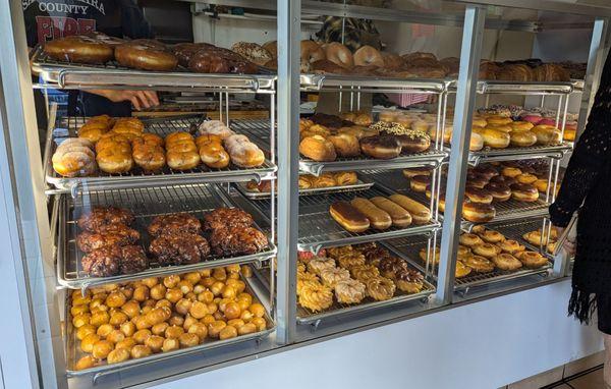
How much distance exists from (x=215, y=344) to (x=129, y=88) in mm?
1149

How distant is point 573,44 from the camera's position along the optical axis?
2771 millimetres

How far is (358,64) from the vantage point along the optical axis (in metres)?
2.48

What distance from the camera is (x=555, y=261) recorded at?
105 inches

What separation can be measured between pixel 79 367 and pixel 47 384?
0.11 metres

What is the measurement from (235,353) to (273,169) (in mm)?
760

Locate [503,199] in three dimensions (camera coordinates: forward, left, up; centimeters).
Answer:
(273, -117, -3)

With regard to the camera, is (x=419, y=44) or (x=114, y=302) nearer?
(x=114, y=302)

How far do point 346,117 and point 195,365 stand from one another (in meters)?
1.52

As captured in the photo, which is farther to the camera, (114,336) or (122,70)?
(114,336)

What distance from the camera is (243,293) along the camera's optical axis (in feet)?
7.10

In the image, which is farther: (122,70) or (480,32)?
(480,32)

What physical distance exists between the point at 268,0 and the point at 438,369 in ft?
6.28

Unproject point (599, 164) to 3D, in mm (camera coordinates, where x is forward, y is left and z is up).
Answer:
(1990, -1269, 130)

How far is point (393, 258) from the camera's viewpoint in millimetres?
2557

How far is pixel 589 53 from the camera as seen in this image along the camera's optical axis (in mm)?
2404

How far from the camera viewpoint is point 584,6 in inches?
87.5

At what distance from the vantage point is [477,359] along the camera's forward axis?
2.43 meters

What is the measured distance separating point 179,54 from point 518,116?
2.15 meters

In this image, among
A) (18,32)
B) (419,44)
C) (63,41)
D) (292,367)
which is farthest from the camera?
(419,44)

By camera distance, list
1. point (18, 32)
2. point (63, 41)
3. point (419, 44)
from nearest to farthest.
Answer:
point (18, 32) → point (63, 41) → point (419, 44)

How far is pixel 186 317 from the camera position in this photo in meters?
1.99

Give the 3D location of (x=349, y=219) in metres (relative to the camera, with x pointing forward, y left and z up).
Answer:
(2.25, -0.22, -0.12)
